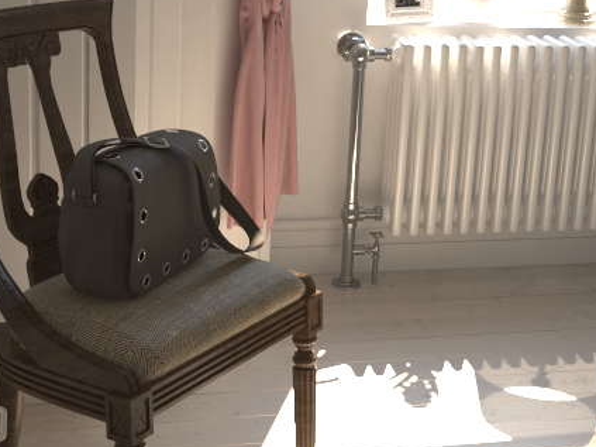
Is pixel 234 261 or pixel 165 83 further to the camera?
pixel 165 83

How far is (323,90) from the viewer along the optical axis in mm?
3289

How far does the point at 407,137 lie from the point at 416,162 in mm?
74

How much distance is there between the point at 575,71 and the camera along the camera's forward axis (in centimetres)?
325

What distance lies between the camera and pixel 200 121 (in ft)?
8.98

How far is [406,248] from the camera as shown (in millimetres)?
3478

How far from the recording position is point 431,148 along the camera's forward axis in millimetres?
3245

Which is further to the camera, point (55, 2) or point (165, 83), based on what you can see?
point (165, 83)

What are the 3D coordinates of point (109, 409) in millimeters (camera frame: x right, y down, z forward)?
(-274, 269, 1859)

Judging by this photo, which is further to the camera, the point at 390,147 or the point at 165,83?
the point at 390,147

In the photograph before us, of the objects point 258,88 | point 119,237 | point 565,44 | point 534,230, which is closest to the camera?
point 119,237

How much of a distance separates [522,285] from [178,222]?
160cm

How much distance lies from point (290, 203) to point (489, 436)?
99 centimetres

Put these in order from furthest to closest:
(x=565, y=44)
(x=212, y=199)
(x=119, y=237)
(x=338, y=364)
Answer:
(x=565, y=44) → (x=338, y=364) → (x=212, y=199) → (x=119, y=237)

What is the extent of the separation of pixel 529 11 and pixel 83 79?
1587 mm

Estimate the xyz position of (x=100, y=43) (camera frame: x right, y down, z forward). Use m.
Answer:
(-0.36, -0.33, 2.29)

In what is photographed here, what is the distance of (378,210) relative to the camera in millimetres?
3321

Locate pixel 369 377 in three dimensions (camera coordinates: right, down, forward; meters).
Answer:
(0.17, 0.35, 2.87)

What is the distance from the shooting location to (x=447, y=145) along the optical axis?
3281mm

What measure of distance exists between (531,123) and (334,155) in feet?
1.77

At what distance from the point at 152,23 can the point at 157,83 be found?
130mm

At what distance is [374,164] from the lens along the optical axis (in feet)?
11.1

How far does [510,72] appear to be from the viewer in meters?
3.20
